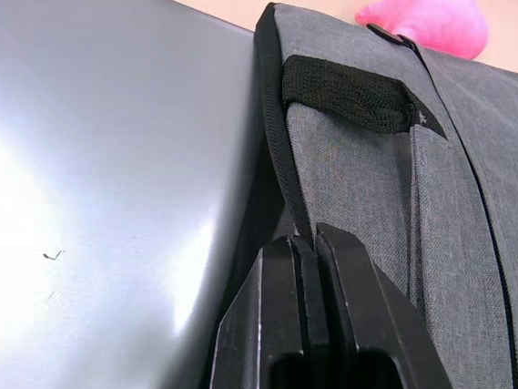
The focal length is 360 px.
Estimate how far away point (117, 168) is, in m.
0.11
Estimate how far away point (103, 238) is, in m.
0.10
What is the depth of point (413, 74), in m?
0.16
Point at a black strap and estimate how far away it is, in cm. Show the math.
Location: (349, 92)
Edge pixels: (283, 76), (413, 114)
Size in pixels = sqrt((413 - 283)^2 + (114 - 76)^2) = 135 px
Real size: about 5.0 cm
Depth = focal length * real size / size in pixels = 360 * 5.0 / 135 = 13.3 cm
